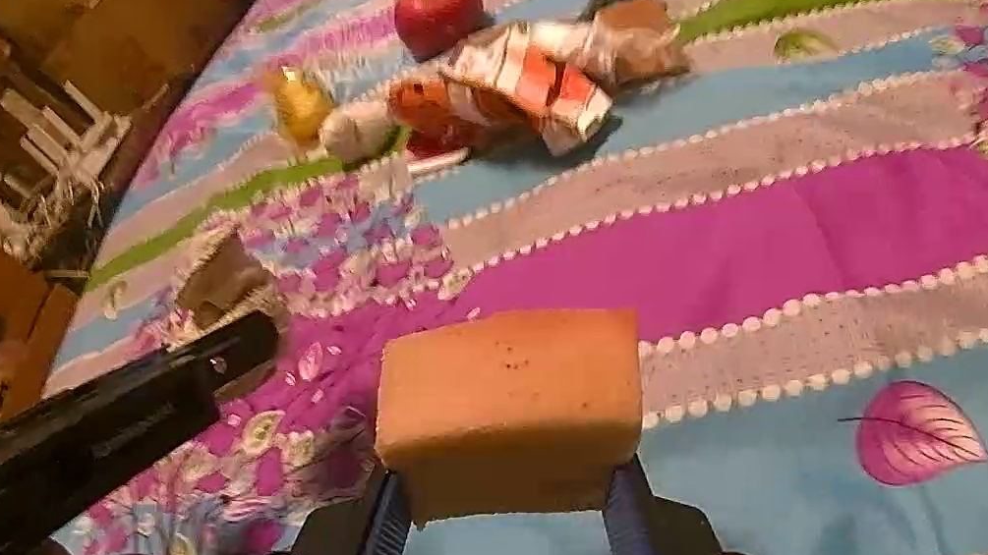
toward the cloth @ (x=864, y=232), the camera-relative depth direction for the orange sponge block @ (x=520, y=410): farther
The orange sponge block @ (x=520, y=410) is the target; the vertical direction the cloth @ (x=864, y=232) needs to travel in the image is down.
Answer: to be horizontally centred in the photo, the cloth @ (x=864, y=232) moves left.
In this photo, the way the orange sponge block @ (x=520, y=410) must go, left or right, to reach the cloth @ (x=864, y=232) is right.
